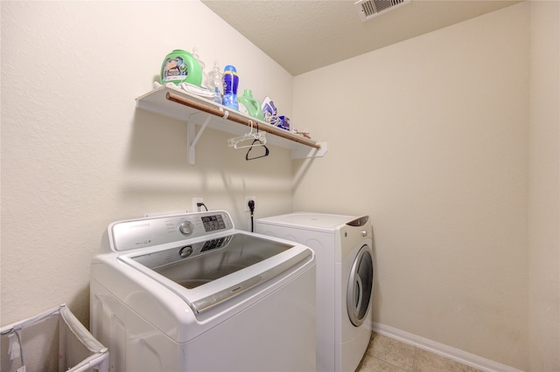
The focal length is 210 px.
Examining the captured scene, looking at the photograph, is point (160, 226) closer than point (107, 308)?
No

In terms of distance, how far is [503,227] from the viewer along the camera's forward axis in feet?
4.83

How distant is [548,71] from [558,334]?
4.63 ft

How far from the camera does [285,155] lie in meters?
2.29

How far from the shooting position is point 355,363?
1.45m

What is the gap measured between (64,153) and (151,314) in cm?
81

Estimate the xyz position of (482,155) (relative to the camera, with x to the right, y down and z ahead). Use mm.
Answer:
(1467, -219, 1538)

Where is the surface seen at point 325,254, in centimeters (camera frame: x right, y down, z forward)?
(29, 43, 133)

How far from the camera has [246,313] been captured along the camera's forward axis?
2.13ft

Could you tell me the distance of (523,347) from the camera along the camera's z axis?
141 centimetres

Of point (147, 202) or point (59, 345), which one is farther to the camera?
point (147, 202)

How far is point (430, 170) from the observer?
171 cm

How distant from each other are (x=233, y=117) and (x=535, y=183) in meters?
1.89

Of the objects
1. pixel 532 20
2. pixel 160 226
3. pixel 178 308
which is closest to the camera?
pixel 178 308

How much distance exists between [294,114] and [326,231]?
1557mm

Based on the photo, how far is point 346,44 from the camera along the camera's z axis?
187cm

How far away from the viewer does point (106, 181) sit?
102 centimetres

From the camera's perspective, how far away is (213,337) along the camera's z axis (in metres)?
0.56

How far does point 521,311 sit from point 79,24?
9.78ft

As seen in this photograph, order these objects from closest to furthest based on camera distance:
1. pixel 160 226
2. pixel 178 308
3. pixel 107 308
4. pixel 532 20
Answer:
pixel 178 308 < pixel 107 308 < pixel 160 226 < pixel 532 20

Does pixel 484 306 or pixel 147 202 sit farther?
pixel 484 306

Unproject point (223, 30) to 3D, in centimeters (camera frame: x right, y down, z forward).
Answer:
(-43, -118, 161)

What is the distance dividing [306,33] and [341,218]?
1.56 meters
